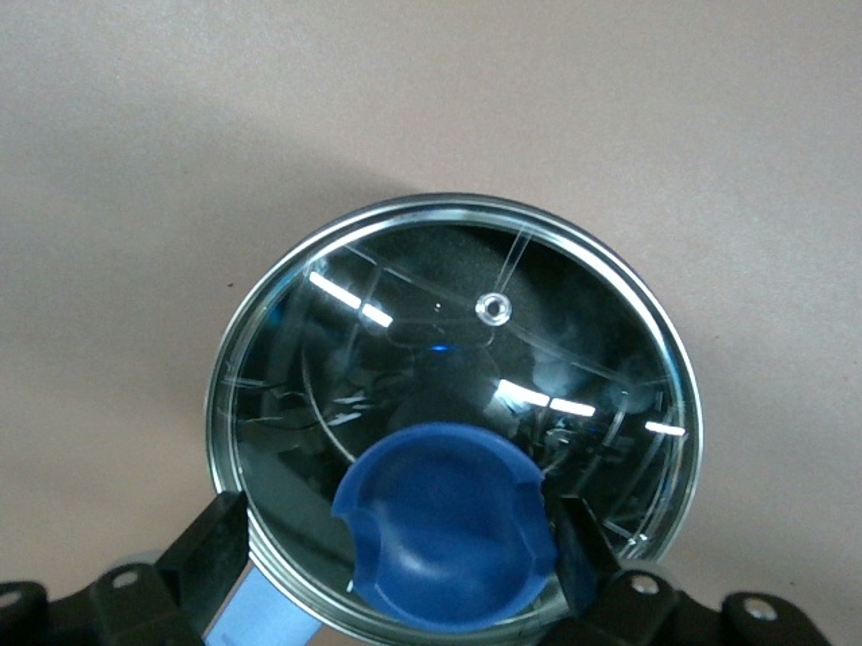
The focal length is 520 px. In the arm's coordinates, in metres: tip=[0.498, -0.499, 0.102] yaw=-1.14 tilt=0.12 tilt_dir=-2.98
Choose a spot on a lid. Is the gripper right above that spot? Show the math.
Lid: pixel (474, 310)
Where the gripper would land: (402, 525)
Gap right in the picture ~ 0.025 m
Gap up in the picture ~ 0.057 m
Picture right, in the arm's axes = (cos(yaw), sin(yaw)) = (cos(-1.14), sin(-1.14)) = (0.418, -0.909)
Picture up, in the arm's axes = (-sin(yaw), cos(yaw)) = (0.909, 0.418)
Move = gap right * picture right + gap up * picture up = 0.025 * (0.418, -0.909) + 0.057 * (0.909, 0.418) = (0.062, 0.001) m
Target = tip + move = (0.498, -0.499) + (0.062, 0.001) = (0.560, -0.498) m
Length of the move = sqrt(0.062**2 + 0.001**2) = 0.062 m
Lined up (within 0.02 m)? 0.062 >= 0.02, so no
